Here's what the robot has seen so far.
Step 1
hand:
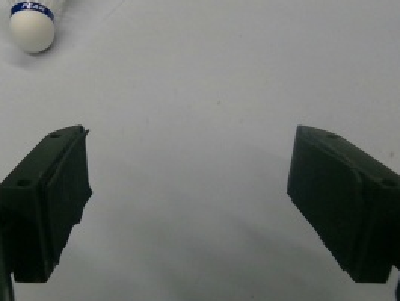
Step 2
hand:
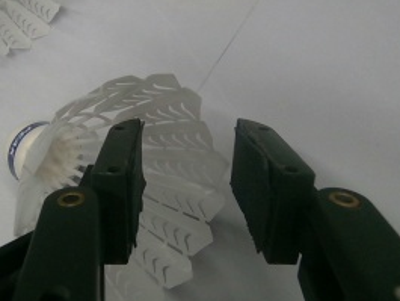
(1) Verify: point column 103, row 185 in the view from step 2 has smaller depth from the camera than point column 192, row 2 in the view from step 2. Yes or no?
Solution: Yes.
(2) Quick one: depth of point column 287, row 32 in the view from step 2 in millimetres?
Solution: 151 mm.
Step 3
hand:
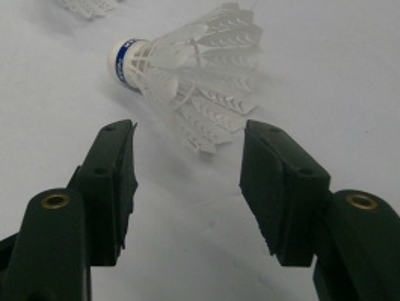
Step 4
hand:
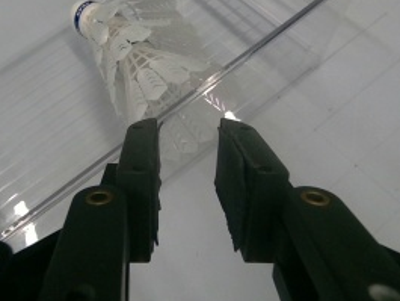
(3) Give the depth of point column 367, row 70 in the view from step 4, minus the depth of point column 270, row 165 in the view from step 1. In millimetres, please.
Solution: 78 mm.
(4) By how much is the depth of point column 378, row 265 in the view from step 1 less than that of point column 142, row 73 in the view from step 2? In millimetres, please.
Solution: 68 mm.
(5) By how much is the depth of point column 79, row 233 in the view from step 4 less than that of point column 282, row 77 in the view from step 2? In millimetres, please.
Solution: 81 mm.
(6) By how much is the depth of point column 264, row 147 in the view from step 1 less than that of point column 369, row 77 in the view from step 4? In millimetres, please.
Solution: 71 mm.
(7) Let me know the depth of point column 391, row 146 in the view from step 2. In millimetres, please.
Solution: 130 mm.
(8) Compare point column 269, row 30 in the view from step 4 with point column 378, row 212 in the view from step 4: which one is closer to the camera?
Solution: Point column 378, row 212 in the view from step 4.
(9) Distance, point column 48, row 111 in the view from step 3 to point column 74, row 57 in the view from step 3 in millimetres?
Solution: 44 mm.
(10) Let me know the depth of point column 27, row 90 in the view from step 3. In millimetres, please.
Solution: 190 mm.
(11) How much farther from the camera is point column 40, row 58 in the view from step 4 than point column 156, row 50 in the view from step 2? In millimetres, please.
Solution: 80 mm.
